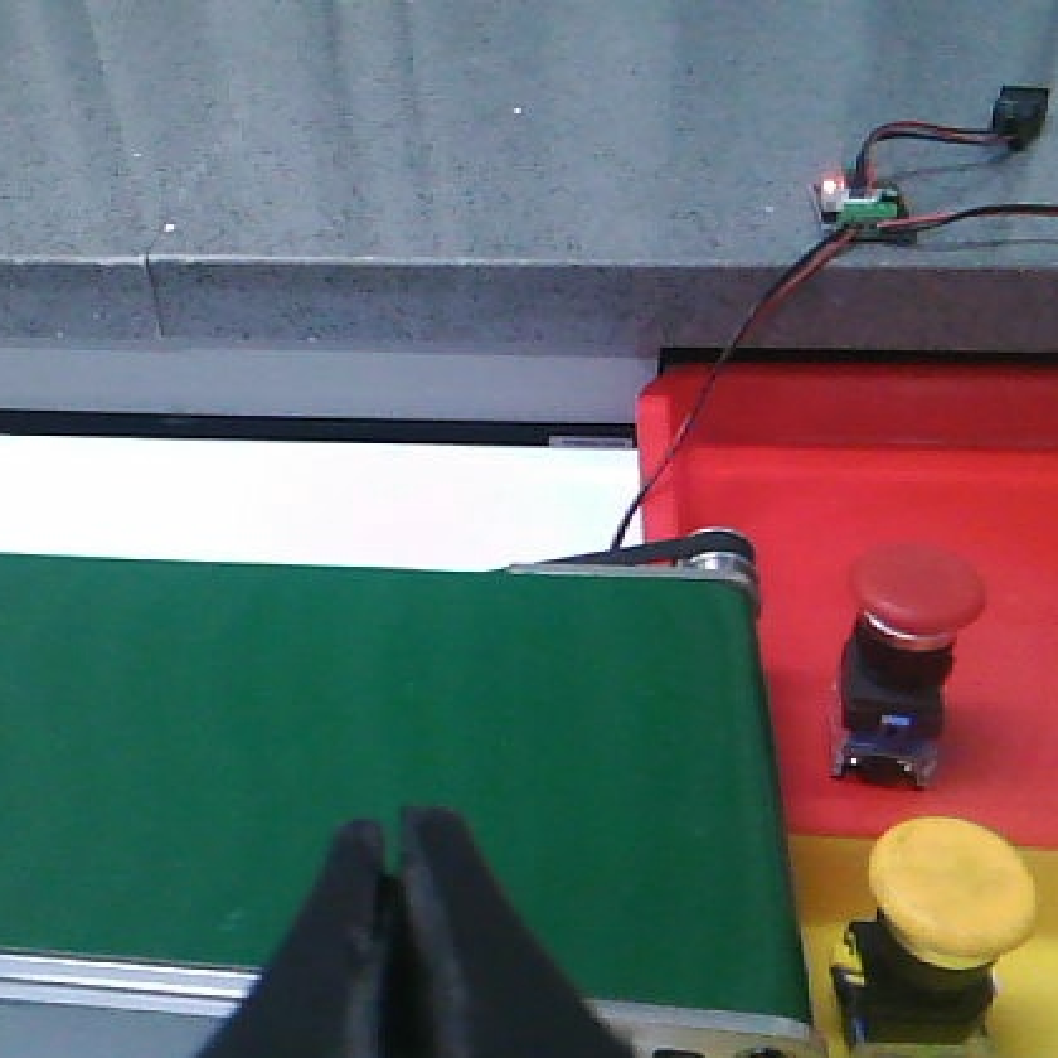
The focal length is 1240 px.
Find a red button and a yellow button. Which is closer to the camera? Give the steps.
Red button: pixel (915, 590), depth ≈ 37.3 cm
Yellow button: pixel (955, 893), depth ≈ 29.4 cm
Comparison: 29.4 < 37.3
Closer: yellow button
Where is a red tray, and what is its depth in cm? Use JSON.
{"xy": [1056, 477], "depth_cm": 52.9}
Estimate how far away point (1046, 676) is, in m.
0.447
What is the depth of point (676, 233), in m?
0.521
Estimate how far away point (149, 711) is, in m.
0.366
